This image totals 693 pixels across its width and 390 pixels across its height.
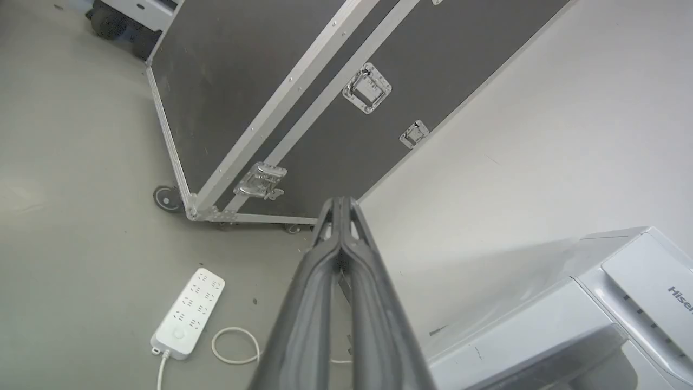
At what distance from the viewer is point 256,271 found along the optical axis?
3.338ft

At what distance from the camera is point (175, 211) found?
0.97m

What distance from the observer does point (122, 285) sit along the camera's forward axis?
2.189 feet

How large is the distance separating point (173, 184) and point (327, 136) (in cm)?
65.6

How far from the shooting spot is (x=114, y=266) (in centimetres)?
69.0

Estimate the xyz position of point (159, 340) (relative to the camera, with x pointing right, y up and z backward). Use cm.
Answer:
(-44.3, -36.4, -61.3)

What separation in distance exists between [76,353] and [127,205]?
0.49 m

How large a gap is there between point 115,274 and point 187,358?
0.29m

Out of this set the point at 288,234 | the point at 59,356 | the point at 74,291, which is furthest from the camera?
the point at 288,234

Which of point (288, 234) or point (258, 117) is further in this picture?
point (288, 234)

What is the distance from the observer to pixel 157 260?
78.6 cm

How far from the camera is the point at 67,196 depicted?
0.73m

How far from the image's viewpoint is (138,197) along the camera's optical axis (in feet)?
2.95

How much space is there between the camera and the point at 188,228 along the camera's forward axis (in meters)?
0.95

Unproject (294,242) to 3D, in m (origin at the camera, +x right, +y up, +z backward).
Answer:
(-0.248, -0.266, -1.304)

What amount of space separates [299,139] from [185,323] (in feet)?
1.99
